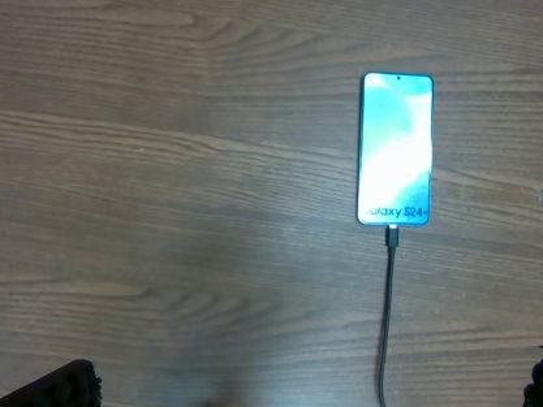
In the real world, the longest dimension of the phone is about 15.7cm.
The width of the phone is 7.7cm.
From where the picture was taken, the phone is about 43.8cm away.
